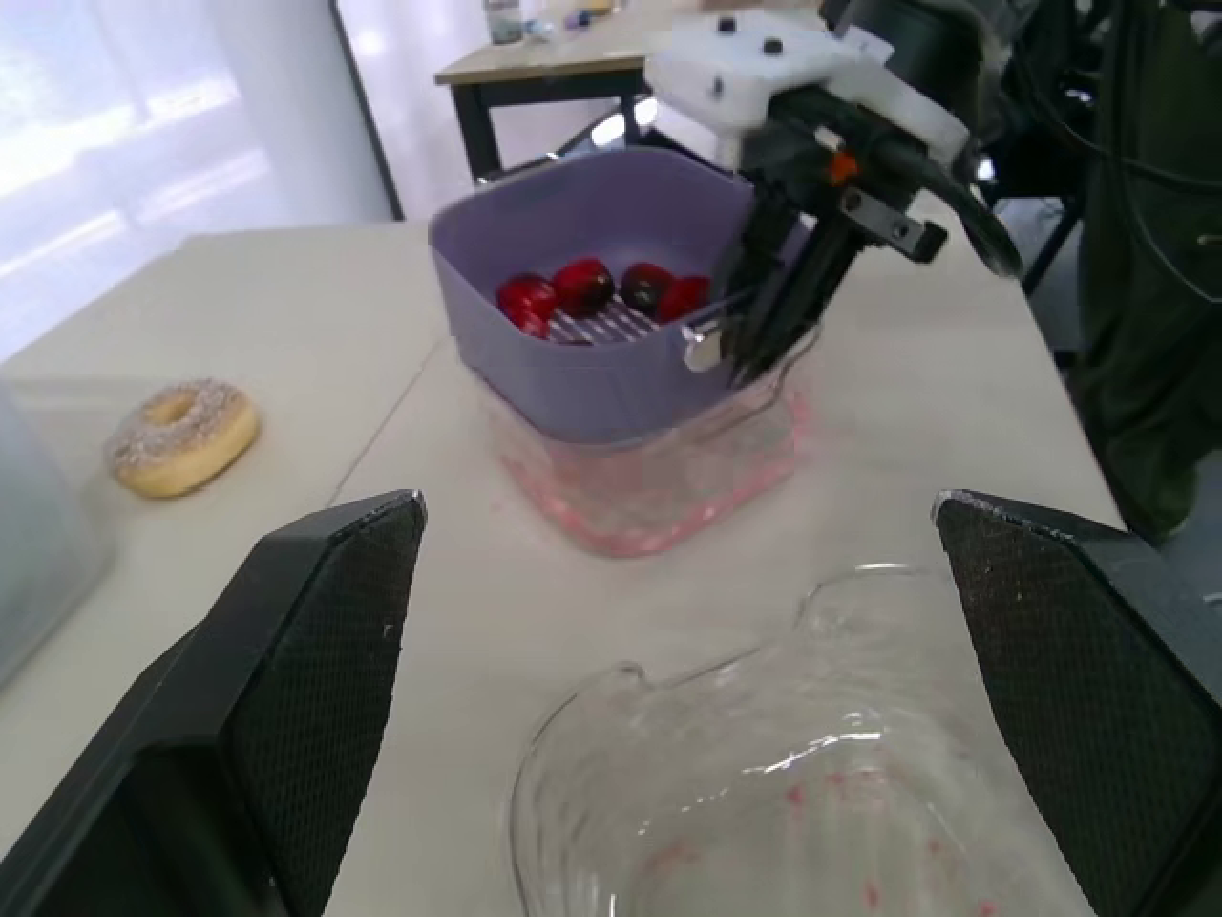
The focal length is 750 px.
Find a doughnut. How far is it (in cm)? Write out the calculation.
Pixel: (197, 425)
Opposite edges: (121, 483), (241, 393)
Apparent size = sqrt((241 - 121)**2 + (483 - 393)**2) = 150 px
Actual size ~ 8.2 cm
Depth = focal length * actual size / apparent size = 750 * 8.2 / 150 = 41.0 cm
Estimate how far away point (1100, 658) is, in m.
0.068
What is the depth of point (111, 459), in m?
0.420
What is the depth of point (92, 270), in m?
0.809
